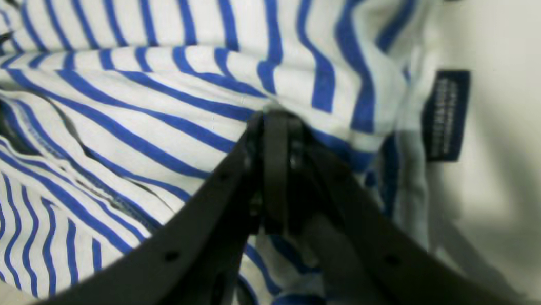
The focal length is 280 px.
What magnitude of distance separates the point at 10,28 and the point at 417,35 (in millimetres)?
202

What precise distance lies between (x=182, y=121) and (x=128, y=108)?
2.6 centimetres

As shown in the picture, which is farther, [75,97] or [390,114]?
[75,97]

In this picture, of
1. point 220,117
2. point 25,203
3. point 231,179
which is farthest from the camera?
point 25,203

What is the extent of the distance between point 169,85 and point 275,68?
46 mm

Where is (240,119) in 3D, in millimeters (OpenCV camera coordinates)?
(-12, -13, 114)

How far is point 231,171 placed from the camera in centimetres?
8.5

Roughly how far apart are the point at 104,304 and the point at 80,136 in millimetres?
116

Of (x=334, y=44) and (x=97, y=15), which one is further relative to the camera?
(x=97, y=15)

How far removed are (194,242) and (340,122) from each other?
58 millimetres

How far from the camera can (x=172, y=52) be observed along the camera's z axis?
0.115 m

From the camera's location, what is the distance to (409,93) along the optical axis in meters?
0.095

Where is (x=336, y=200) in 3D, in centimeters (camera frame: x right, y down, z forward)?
(1.8, 1.3, 7.3)

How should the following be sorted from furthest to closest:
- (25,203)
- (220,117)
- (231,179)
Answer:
1. (25,203)
2. (220,117)
3. (231,179)

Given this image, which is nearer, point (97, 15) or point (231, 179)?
point (231, 179)

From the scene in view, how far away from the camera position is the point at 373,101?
8.8 centimetres

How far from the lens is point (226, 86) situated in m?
0.112

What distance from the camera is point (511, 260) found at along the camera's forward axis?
104mm

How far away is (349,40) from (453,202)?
0.241 feet

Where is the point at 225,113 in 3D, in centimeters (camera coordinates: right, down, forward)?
(-1.8, -1.6, 11.5)

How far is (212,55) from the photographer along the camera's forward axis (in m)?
0.110

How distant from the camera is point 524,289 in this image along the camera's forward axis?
4.10 inches

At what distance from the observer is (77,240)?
17.2 centimetres
